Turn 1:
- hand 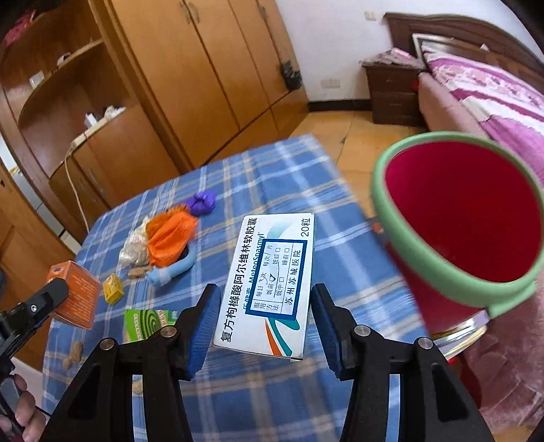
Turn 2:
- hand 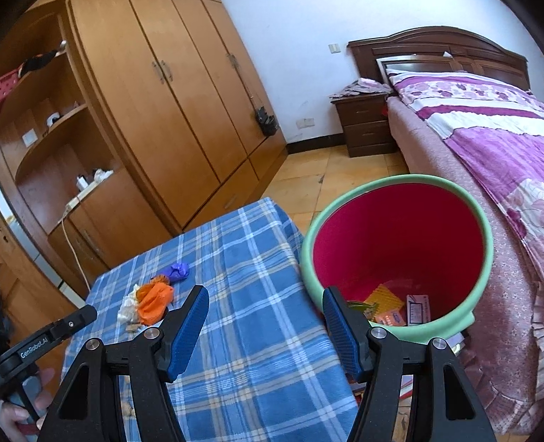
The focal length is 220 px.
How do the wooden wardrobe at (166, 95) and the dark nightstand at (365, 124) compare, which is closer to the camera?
the wooden wardrobe
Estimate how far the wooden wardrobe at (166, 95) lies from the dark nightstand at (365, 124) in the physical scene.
55.8 inches
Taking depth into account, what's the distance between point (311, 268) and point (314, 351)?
3.6 inches
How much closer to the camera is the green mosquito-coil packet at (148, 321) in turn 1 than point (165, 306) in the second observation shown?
3.4 inches
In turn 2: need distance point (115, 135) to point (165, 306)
32.1 inches
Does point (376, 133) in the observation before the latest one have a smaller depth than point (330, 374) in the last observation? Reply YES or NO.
NO
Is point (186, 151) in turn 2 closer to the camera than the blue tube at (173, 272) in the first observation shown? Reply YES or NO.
NO
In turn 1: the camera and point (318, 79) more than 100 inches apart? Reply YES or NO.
NO
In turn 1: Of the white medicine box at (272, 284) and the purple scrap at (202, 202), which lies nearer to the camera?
the white medicine box
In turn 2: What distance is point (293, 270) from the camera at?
11.2 inches
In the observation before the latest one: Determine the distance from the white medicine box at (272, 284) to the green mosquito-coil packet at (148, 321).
6.4 inches
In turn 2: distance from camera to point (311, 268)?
9.4 inches
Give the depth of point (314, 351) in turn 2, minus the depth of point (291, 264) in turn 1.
2.7 inches
